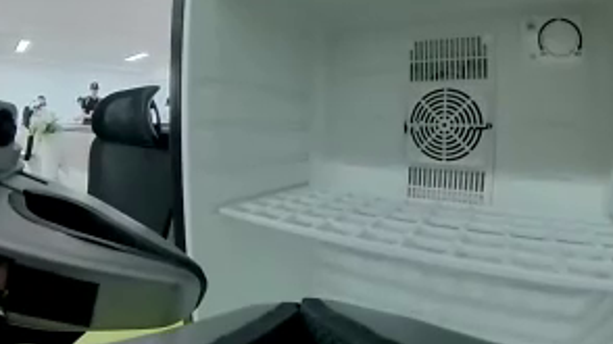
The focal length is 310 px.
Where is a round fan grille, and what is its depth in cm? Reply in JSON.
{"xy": [445, 126], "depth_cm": 33.0}
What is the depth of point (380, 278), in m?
0.380
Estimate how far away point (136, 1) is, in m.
3.538
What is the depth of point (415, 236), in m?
0.224
